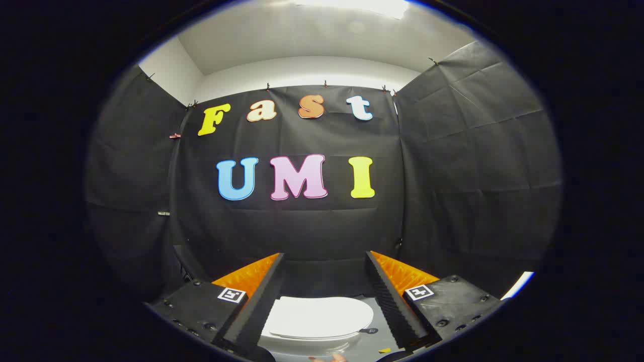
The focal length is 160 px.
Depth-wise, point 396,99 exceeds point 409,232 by 26 cm.
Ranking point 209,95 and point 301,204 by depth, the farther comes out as point 209,95.
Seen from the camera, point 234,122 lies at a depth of 106 cm.
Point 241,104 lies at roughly 112 cm from the camera.
